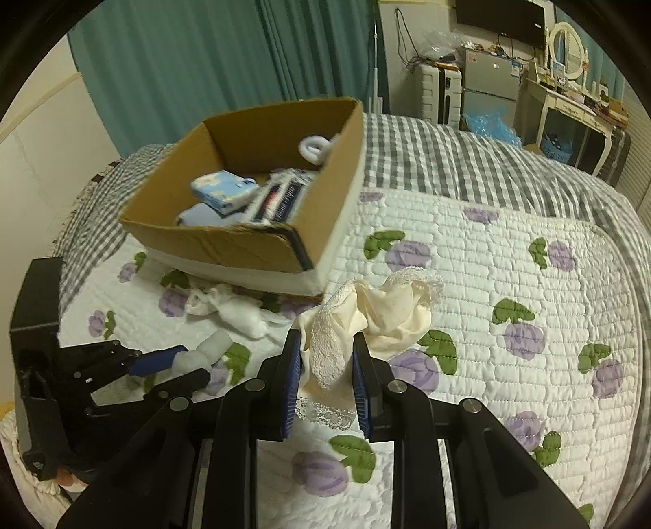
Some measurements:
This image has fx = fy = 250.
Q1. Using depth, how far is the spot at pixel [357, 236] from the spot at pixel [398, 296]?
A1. About 15.6cm, straight-line.

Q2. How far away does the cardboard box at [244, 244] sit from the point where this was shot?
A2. Close to 15.9cm.

